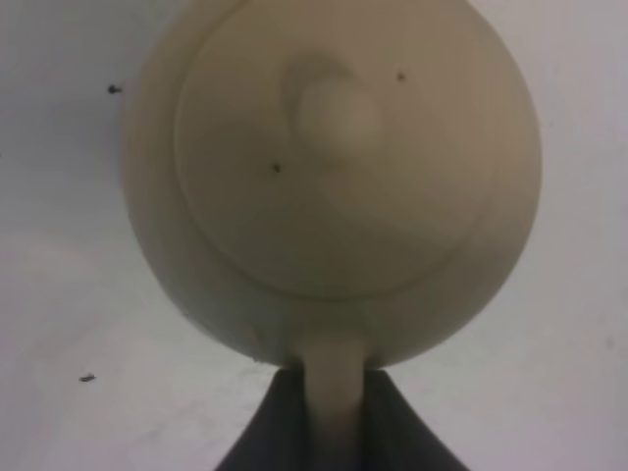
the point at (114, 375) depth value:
0.21 m
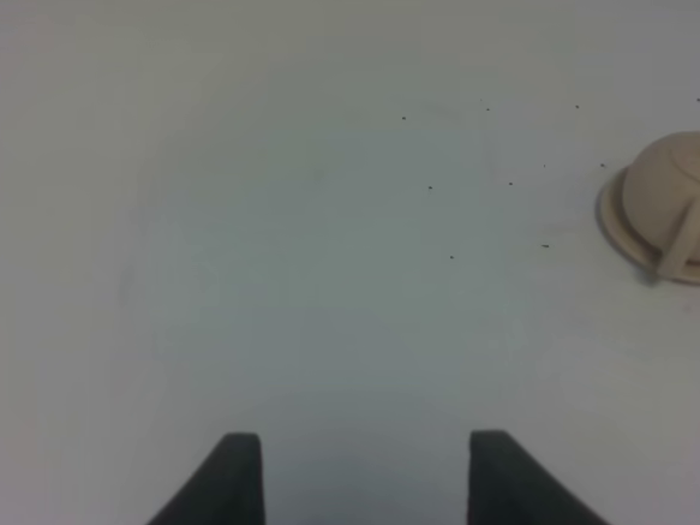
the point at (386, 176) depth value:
0.51 m
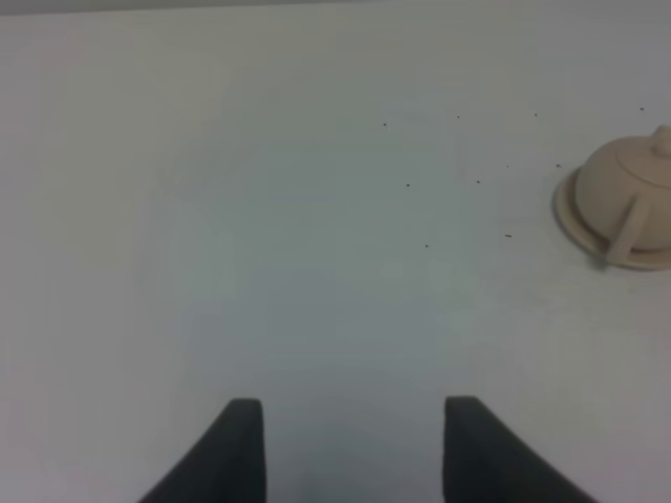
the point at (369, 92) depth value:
0.57 m
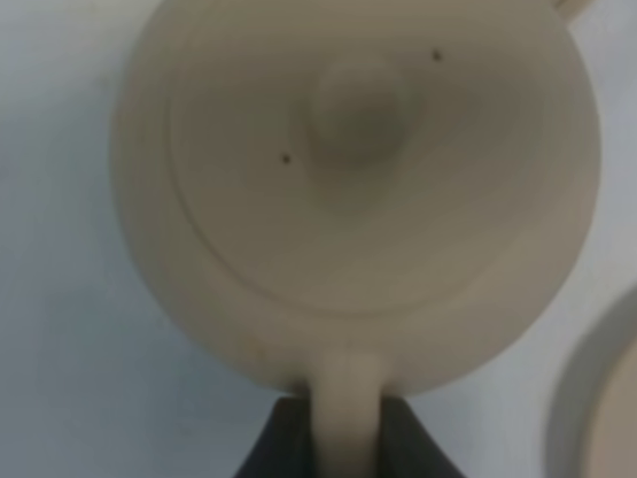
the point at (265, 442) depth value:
0.10 m
